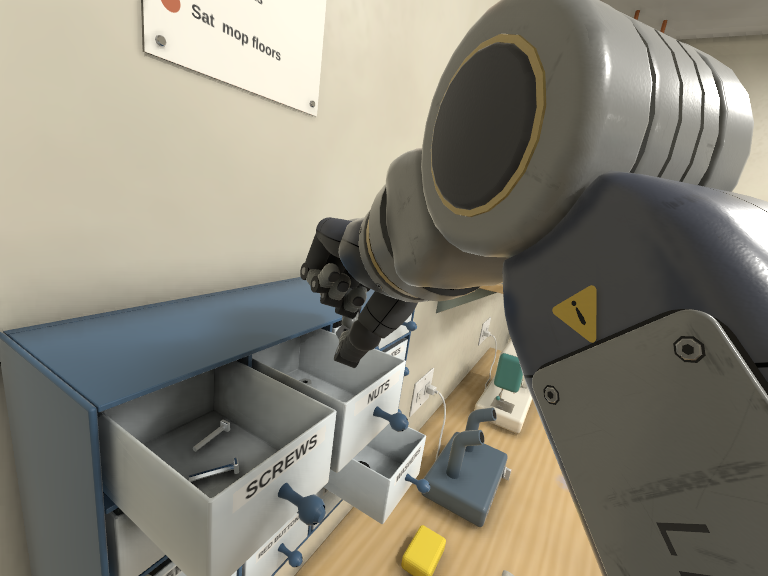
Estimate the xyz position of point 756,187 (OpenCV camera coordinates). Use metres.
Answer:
(2.180, -0.588, 2.116)

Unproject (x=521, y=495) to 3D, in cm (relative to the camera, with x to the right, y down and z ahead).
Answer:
(38.3, 57.8, 100.8)

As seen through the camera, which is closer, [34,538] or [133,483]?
[133,483]

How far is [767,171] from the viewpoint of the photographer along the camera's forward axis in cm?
208.3

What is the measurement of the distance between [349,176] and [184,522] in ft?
1.59

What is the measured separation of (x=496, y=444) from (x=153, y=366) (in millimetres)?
1200

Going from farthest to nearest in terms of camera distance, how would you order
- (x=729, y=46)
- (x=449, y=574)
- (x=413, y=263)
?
1. (x=729, y=46)
2. (x=449, y=574)
3. (x=413, y=263)

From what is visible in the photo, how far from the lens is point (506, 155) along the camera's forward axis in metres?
0.08

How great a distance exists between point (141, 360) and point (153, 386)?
0.124ft

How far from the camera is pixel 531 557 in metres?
0.83

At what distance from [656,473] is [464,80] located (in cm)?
9.6

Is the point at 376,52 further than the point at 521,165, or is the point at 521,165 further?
the point at 376,52

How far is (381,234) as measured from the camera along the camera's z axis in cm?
15.3

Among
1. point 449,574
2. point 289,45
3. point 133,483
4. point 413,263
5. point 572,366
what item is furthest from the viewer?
point 449,574

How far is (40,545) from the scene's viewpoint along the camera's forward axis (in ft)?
0.94

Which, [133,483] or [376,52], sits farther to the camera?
[376,52]

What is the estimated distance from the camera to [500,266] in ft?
0.48

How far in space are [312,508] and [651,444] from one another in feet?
0.59

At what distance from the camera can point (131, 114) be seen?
0.30 metres

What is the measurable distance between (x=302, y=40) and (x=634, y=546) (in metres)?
0.51

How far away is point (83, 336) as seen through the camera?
0.27m

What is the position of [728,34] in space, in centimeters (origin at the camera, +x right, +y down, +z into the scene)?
(196.1, -144.3, 205.8)

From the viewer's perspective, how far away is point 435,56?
2.315ft
